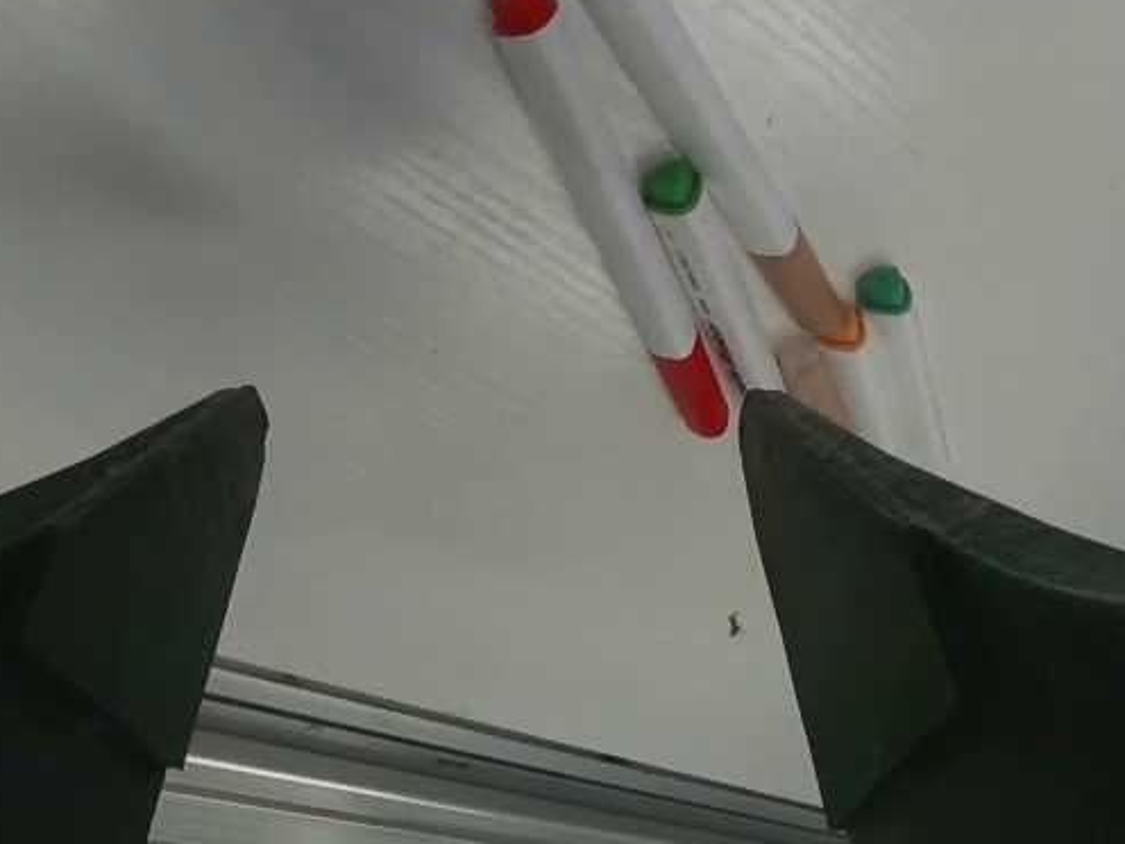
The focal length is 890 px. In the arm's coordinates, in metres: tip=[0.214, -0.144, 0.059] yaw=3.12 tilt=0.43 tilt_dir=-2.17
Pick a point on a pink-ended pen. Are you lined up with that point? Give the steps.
Pink-ended pen: pixel (536, 44)
Where the gripper would land: (449, 270)
Offset right in the picture ≈ 0.018 m
Offset up in the picture ≈ 0.048 m
Picture right, in the arm's axes = (cos(yaw), sin(yaw)) = (cos(3.12), sin(3.12)) = (-1.000, 0.022)
Picture up, in the arm's axes = (-sin(yaw), cos(yaw)) = (-0.022, -1.000)
Move = offset right × picture right + offset up × picture up = 0.018 × (-1.000, 0.022) + 0.048 × (-0.022, -1.000) = (-0.019, -0.048) m
Target = tip + move = (0.214, -0.144) + (-0.019, -0.048) = (0.195, -0.192) m
Length of the move = √((-0.019)² + (-0.048)²) = 0.052 m
Lined up (within 0.02 m)? 0.052 ≥ 0.02, so no
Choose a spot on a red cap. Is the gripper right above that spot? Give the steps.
Red cap: pixel (692, 384)
Where the gripper would land: (449, 270)
Offset right in the picture ≈ 0.058 m
Offset up in the picture ≈ -0.037 m
Picture right, in the arm's axes = (cos(yaw), sin(yaw)) = (cos(3.12), sin(3.12)) = (-1.000, 0.022)
Picture up, in the arm's axes = (-sin(yaw), cos(yaw)) = (-0.022, -1.000)
Move = offset right × picture right + offset up × picture up = 0.058 × (-1.000, 0.022) + (-0.037) × (-0.022, -1.000) = (-0.057, 0.038) m
Target = tip + move = (0.214, -0.144) + (-0.057, 0.038) = (0.157, -0.106) m
Length of the move = √((-0.057)² + 0.038²) = 0.069 m
Lined up (within 0.02 m)? 0.069 ≥ 0.02, so no
